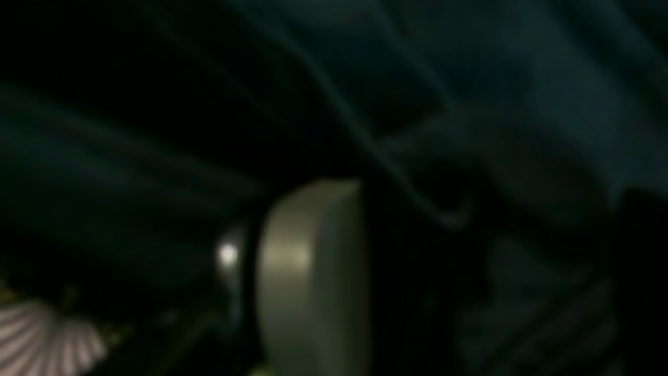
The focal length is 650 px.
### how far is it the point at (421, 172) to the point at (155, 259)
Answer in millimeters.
48 mm.

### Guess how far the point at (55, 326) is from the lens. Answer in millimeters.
144 mm.

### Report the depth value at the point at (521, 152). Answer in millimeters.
109 mm.

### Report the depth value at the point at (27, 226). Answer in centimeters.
12.8 cm.

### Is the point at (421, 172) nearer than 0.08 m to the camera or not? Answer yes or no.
No.

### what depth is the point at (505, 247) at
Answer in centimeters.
11.0 cm.

